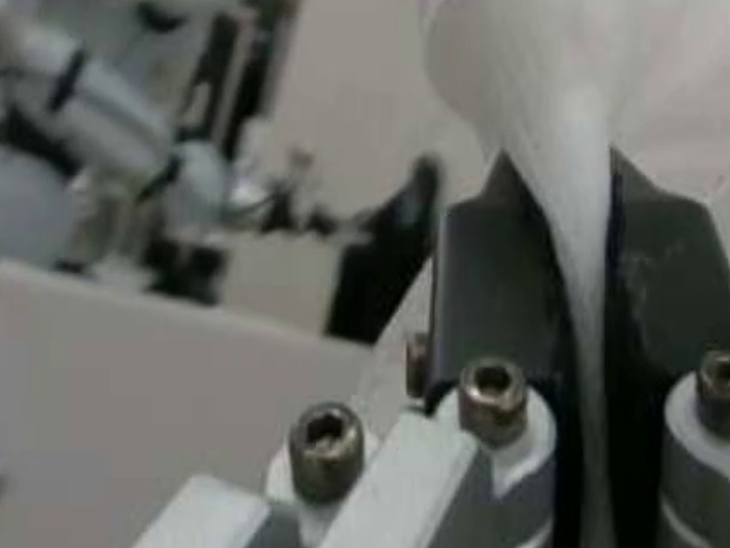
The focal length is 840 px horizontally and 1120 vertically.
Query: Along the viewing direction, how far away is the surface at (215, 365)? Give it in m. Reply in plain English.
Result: Looking through the camera, the surface at (215, 365) is about 1.085 m away.
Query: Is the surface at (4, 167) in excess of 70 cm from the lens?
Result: yes
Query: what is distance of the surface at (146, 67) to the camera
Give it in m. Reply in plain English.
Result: The z-distance from the camera to the surface at (146, 67) is 1.255 m.
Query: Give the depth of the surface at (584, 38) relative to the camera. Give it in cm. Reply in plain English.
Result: The surface at (584, 38) lies at roughly 11.2 cm from the camera.
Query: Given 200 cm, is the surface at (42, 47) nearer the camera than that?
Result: yes
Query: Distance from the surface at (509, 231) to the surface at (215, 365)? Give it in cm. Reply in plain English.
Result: Measured point to point, the surface at (215, 365) and the surface at (509, 231) are 99.6 cm apart.
